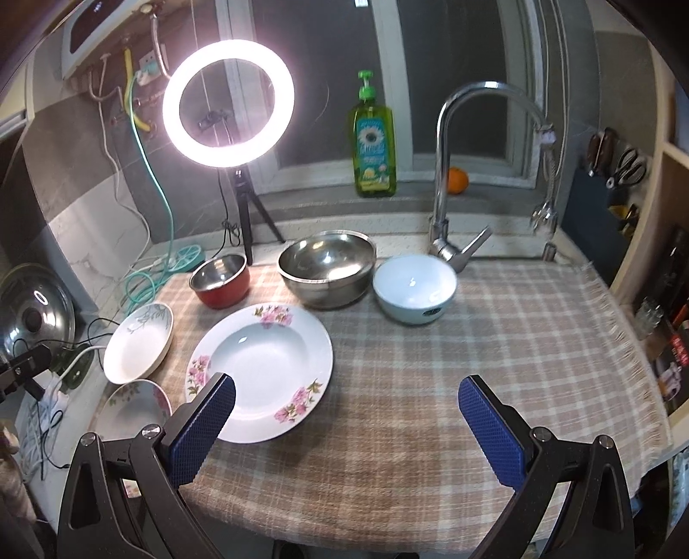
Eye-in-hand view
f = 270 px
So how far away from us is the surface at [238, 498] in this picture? about 20.5 cm
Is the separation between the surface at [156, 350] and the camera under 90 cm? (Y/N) Y
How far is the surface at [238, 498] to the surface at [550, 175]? about 60.1 cm
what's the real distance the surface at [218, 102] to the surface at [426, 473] about 77.6 cm
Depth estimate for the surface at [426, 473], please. about 21.3 cm
